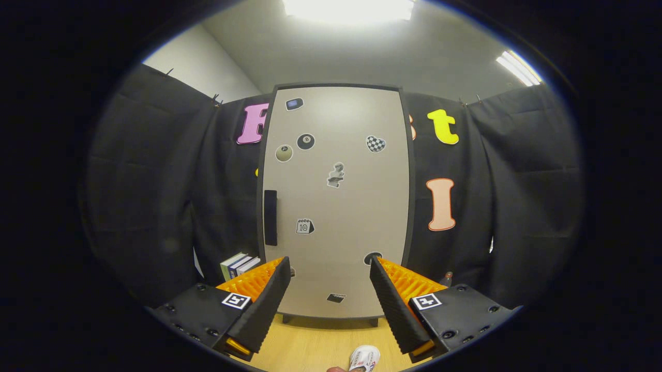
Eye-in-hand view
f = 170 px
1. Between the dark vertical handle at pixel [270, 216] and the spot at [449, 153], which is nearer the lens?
the dark vertical handle at pixel [270, 216]
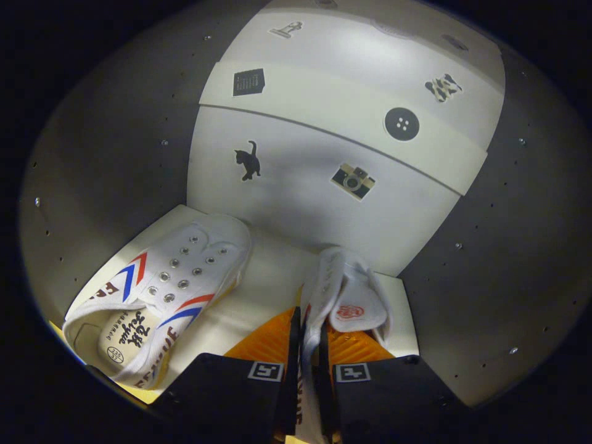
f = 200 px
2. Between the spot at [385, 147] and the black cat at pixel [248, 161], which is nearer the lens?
the spot at [385, 147]
